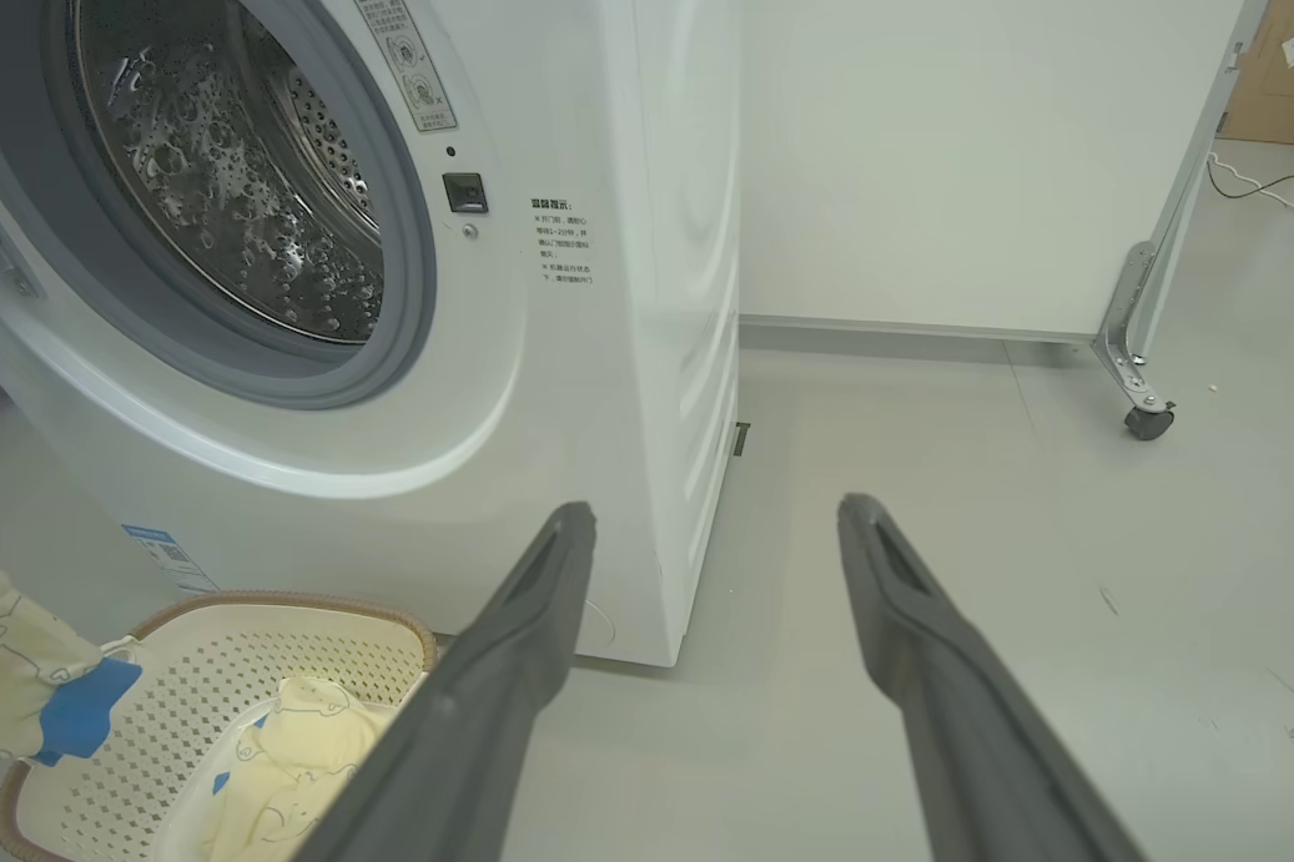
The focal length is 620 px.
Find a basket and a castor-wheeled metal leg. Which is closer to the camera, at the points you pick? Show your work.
Basket: at (101, 816), depth ≈ 46.0 cm
Castor-wheeled metal leg: at (1149, 421), depth ≈ 87.7 cm
Comparison: 46.0 < 87.7
Answer: basket
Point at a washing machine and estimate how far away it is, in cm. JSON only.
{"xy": [335, 215], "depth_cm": 64.1}
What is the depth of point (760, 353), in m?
1.11
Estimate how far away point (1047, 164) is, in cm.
85.2
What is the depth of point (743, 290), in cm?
102.0
